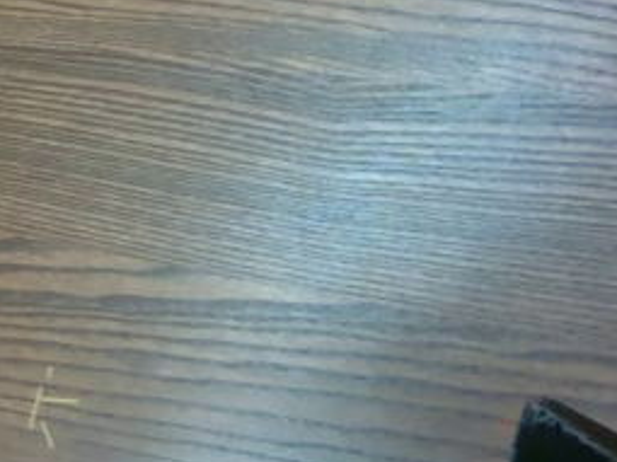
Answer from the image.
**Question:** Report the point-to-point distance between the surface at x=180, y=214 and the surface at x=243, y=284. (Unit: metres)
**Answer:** 0.041 m

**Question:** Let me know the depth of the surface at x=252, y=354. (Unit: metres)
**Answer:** 0.342 m

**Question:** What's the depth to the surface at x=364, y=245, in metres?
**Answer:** 0.335 m

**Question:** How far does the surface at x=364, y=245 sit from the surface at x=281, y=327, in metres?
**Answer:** 0.048 m

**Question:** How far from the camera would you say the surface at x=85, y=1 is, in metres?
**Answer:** 0.349 m

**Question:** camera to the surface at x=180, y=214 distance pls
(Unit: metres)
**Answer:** 0.345 m

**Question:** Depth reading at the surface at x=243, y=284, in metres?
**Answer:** 0.342 m

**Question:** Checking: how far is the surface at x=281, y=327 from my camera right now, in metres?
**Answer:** 0.340 m

